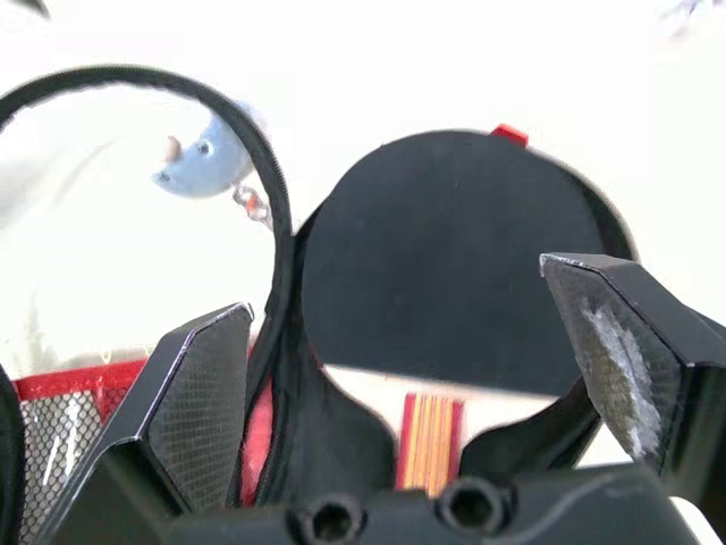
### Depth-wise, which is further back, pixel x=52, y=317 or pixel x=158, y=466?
pixel x=52, y=317

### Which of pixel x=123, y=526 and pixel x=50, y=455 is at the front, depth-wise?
pixel x=123, y=526

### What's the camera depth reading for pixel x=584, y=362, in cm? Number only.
8.7

